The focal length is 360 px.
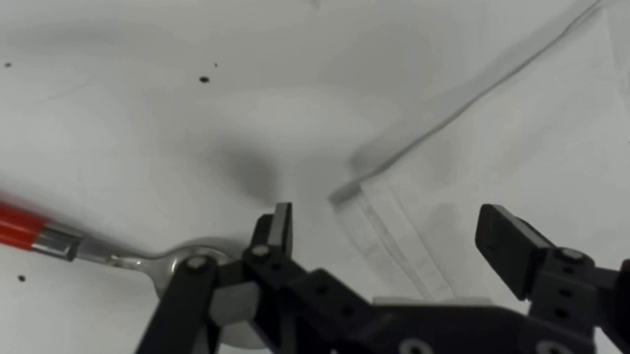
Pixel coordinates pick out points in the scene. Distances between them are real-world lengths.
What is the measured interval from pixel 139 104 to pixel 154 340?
0.10 metres

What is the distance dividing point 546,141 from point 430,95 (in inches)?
2.78

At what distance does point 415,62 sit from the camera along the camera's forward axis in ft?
0.53

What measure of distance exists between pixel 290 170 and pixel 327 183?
0.77 inches

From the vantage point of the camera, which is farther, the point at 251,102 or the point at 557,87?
the point at 557,87

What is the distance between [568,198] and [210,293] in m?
0.20

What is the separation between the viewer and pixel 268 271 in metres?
0.11

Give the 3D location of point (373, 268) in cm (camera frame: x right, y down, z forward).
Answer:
(3.2, 5.0, 19.8)

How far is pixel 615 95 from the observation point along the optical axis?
0.18 metres

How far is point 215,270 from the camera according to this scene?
0.352ft

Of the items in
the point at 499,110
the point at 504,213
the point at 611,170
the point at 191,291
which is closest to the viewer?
the point at 191,291

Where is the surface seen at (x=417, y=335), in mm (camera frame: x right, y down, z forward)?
(22, 33, 76)

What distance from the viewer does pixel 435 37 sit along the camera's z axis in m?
0.16

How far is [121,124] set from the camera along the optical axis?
14.9cm

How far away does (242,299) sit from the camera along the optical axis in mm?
113

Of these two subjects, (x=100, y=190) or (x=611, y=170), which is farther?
(x=611, y=170)

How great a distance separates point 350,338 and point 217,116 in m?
0.11

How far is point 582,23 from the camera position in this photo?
167mm

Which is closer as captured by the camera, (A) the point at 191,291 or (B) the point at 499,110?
(A) the point at 191,291

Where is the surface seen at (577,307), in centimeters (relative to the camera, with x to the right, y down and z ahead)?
(6.4, 3.2, 8.8)

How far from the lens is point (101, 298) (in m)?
0.17

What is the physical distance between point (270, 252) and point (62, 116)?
0.10m

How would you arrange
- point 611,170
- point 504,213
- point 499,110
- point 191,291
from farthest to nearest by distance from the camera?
point 611,170, point 499,110, point 504,213, point 191,291
